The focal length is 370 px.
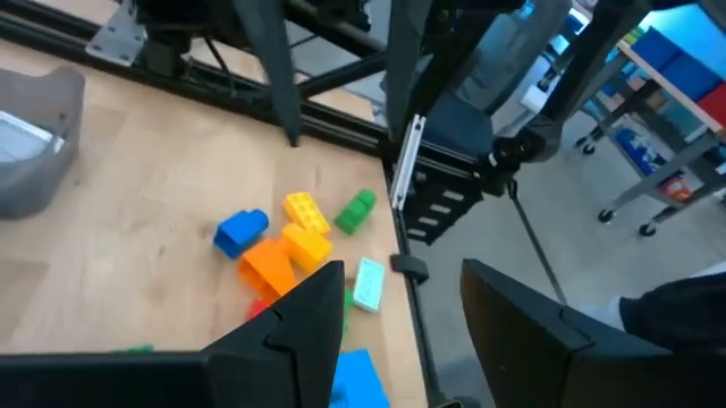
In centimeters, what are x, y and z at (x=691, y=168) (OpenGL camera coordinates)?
(246.3, 29.9, -275.0)

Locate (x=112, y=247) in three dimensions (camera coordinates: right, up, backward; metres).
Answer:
(-0.240, -0.038, -0.345)

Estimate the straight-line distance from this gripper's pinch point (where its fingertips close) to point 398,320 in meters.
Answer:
0.357

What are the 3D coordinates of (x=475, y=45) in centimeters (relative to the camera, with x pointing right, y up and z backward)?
(15.1, 22.2, -50.1)

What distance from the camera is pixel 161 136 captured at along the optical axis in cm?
45.4

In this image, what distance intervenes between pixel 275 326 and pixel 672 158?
3.601 m

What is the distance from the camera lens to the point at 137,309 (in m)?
0.322

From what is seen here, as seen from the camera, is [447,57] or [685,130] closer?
[447,57]

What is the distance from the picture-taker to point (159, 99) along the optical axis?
0.492m

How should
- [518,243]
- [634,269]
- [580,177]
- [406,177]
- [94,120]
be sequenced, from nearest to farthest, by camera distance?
1. [94,120]
2. [406,177]
3. [518,243]
4. [634,269]
5. [580,177]

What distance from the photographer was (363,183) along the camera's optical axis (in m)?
0.582

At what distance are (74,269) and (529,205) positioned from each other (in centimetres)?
269.2

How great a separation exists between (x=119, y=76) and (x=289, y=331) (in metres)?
0.556

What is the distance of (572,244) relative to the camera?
2.523 m

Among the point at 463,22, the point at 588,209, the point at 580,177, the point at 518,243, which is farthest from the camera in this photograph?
the point at 580,177

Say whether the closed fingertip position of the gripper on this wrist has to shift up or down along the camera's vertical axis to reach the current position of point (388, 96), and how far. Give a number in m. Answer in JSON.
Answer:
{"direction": "up", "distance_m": 0.058}

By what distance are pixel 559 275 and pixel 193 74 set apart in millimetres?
2263

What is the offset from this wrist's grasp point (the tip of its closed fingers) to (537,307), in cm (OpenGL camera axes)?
(2.4, -0.1, 3.7)

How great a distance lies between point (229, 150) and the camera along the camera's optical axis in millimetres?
492

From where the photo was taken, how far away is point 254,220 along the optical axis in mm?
404

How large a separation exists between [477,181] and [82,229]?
0.619 metres

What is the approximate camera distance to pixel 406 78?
12.9 cm

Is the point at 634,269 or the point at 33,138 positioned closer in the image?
the point at 33,138

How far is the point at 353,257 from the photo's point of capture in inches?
18.76

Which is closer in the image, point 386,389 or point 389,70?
point 389,70

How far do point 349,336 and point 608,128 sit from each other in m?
3.650

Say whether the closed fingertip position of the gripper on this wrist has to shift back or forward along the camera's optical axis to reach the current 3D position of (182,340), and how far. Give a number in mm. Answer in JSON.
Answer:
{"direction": "forward", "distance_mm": 213}
